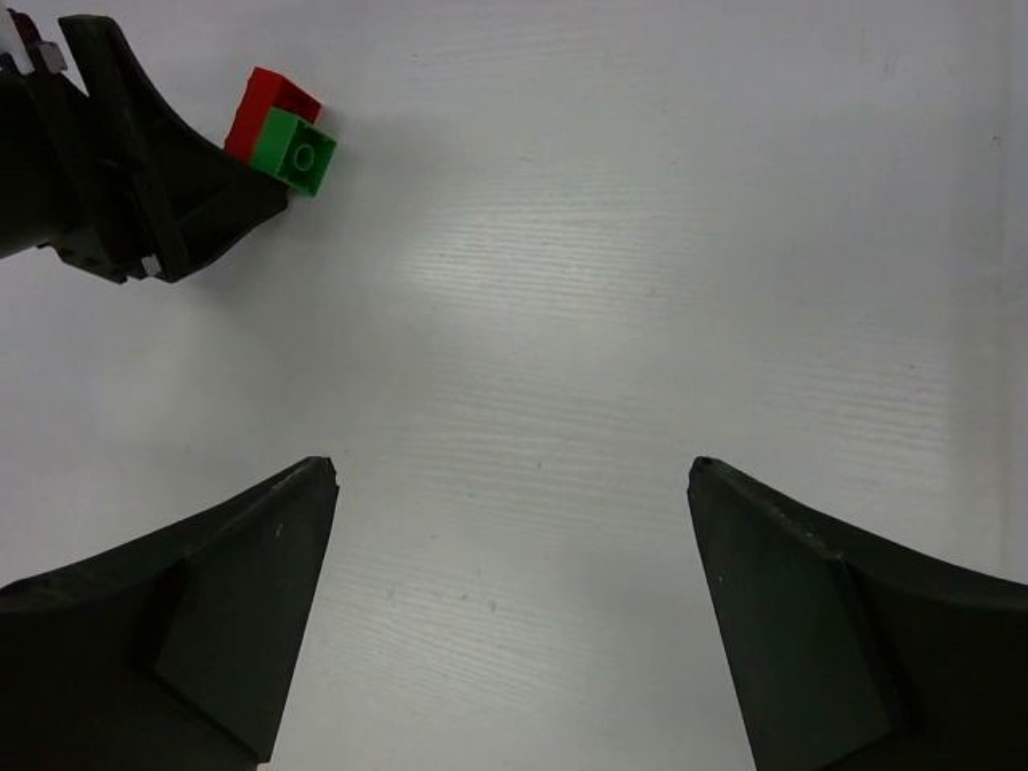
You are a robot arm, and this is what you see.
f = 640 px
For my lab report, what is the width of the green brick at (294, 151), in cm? Best guess: 3.5cm.
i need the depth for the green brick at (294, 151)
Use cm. 30.4cm from the camera.
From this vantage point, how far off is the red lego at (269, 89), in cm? Estimated at 30.6cm.
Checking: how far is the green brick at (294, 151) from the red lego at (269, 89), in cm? The distance is about 3.4cm.
